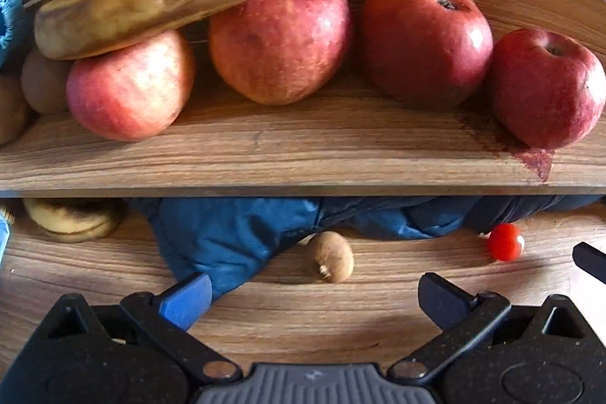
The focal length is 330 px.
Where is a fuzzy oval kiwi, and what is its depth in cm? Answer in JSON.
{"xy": [330, 256], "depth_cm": 17.0}
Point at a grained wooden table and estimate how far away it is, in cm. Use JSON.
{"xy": [355, 317], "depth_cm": 17.7}
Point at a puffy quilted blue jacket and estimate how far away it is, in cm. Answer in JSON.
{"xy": [233, 238], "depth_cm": 16.3}
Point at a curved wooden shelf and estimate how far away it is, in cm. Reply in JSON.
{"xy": [321, 160], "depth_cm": 14.5}
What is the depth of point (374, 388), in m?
0.055
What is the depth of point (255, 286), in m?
0.186
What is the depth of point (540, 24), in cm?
15.4
